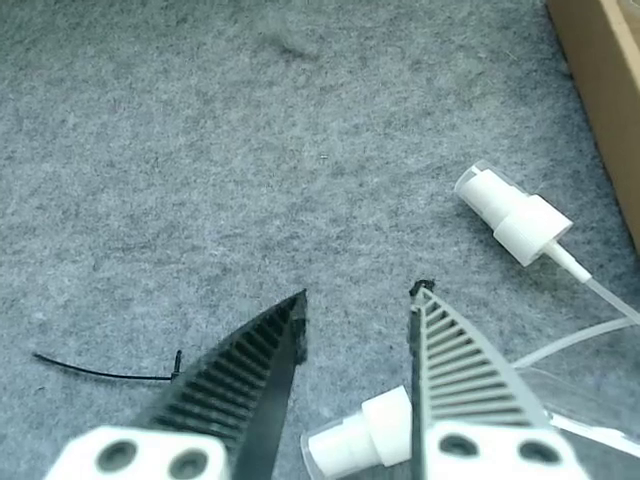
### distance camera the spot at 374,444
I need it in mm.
150 millimetres.

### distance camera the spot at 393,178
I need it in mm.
200 millimetres.

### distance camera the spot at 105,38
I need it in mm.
267 millimetres.

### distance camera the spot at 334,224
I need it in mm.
199 millimetres.

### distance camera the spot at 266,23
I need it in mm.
245 millimetres.

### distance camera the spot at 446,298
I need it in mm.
179 millimetres.

